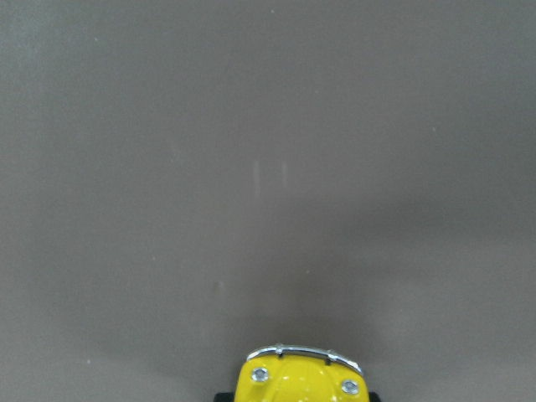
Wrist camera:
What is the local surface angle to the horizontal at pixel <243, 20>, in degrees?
0
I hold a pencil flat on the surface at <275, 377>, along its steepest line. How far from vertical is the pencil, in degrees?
46
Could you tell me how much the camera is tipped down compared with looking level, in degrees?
84
